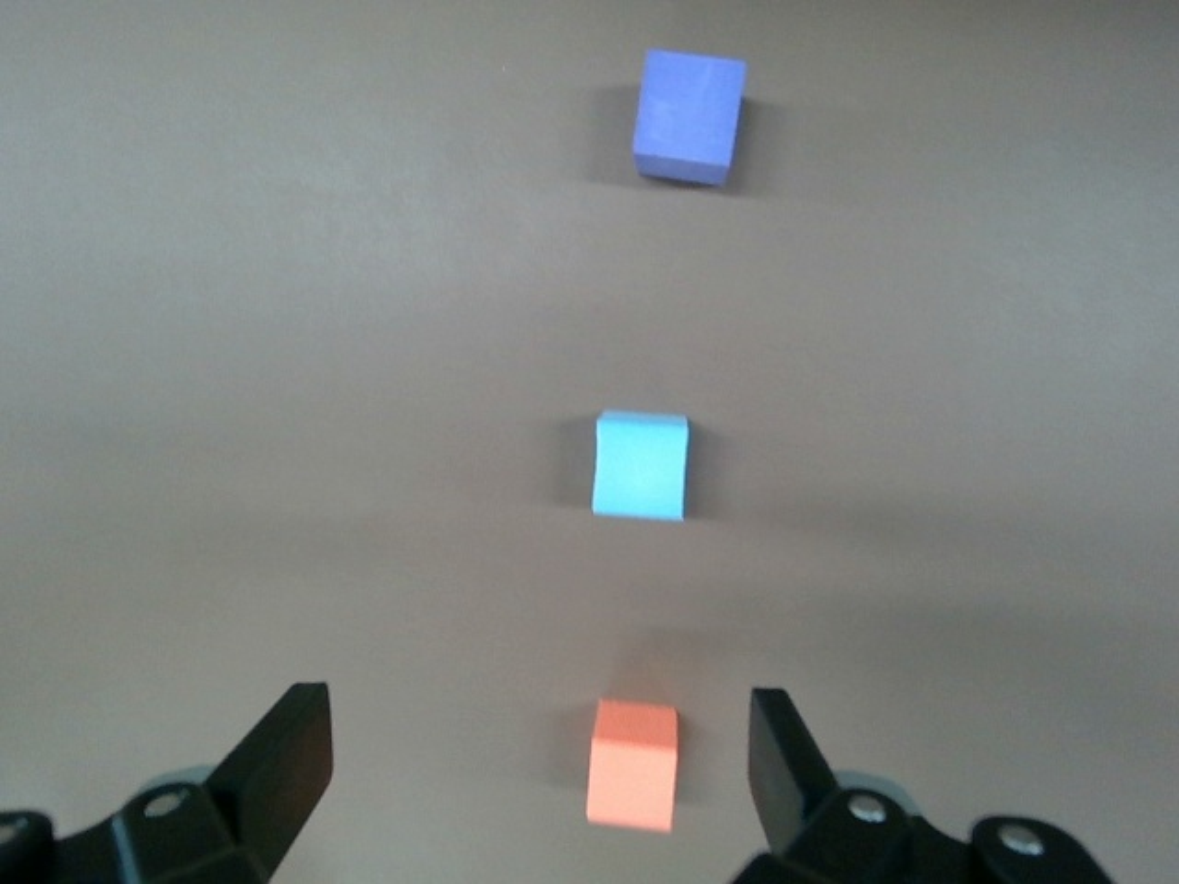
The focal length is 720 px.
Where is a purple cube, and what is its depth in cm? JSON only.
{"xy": [691, 116], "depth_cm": 43.0}
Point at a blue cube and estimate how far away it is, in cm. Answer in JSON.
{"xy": [642, 465], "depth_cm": 46.3}
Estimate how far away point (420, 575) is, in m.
0.553
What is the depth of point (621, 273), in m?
0.501
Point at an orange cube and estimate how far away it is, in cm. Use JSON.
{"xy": [634, 765], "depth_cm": 50.3}
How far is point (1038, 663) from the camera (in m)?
0.523
